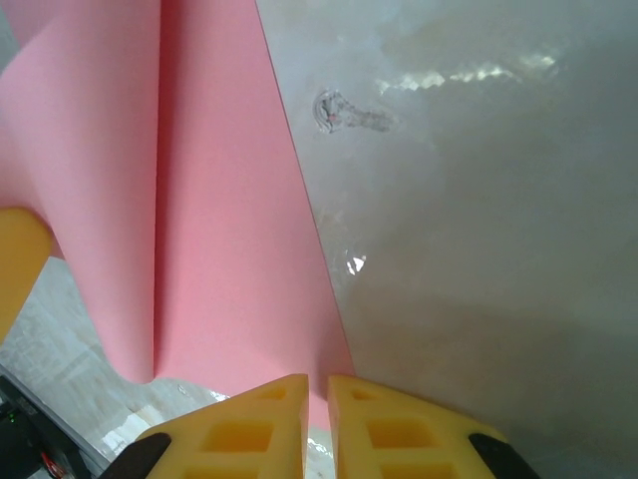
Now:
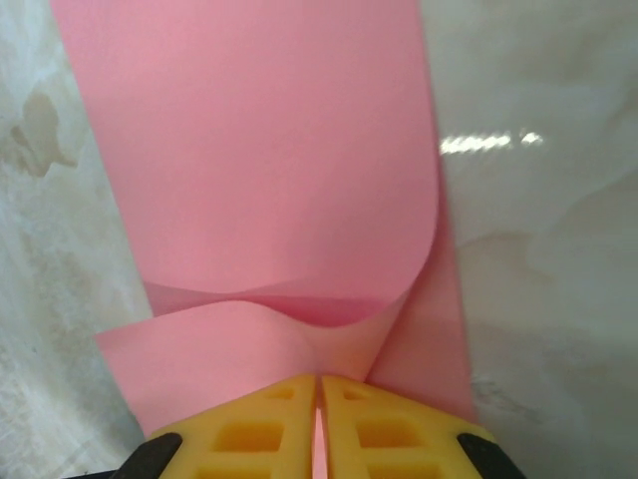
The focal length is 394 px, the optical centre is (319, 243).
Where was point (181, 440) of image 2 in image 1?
on the gripper
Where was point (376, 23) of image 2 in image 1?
out of view
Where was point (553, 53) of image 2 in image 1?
out of view
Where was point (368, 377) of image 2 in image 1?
moved
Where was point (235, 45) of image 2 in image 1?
out of view
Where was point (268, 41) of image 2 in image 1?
out of view
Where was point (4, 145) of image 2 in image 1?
out of view
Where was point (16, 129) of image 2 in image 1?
out of view
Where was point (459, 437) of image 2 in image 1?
on the gripper
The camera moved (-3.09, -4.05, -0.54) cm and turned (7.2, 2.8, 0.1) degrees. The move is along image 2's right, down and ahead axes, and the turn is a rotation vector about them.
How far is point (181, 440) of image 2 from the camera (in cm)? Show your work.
Same point in image 1: it moves with the camera, so can't triangulate
Depth by eye ≈ 6.2 cm
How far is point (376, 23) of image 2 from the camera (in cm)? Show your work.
Same point in image 1: out of view, so can't triangulate
Depth by eye ≈ 6.3 cm
